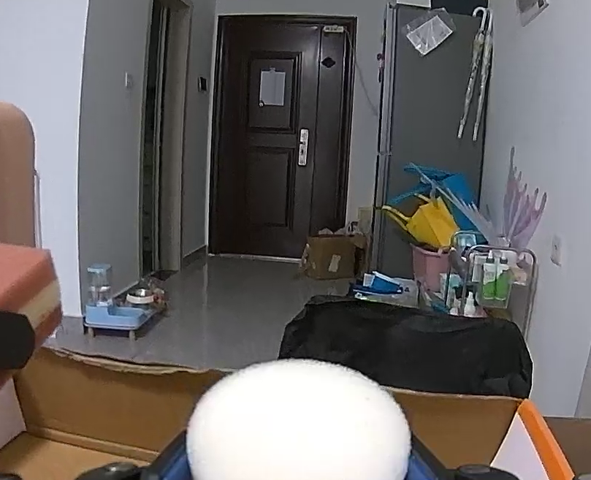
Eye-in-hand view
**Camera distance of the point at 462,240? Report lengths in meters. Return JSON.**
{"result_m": 2.10}

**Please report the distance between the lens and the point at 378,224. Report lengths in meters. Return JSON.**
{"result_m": 2.91}

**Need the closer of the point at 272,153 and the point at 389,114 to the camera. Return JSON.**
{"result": "point at 389,114"}

